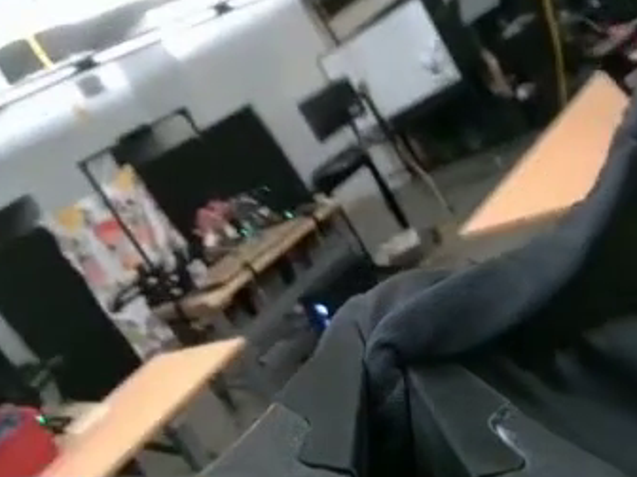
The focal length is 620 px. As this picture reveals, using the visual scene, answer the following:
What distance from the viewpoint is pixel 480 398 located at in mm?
75

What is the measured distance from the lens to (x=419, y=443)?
78 mm

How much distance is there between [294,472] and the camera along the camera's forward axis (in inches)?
2.30

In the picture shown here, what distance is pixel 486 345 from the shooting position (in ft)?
0.31

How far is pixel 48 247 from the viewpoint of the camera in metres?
3.09

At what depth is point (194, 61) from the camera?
480.3 centimetres

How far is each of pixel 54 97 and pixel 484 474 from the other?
4.96m

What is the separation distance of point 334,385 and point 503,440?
2.3cm

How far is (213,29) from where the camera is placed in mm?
4877

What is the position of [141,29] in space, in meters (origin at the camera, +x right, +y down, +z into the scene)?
(-1.330, -1.571, 4.622)

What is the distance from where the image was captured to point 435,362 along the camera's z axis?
88mm

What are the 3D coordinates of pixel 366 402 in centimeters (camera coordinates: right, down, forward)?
(0.7, 2.2, 8.3)

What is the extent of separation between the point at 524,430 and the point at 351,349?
0.107ft

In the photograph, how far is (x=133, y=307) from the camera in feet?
11.14

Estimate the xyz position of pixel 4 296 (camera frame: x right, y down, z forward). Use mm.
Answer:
(-1589, 294, 3089)
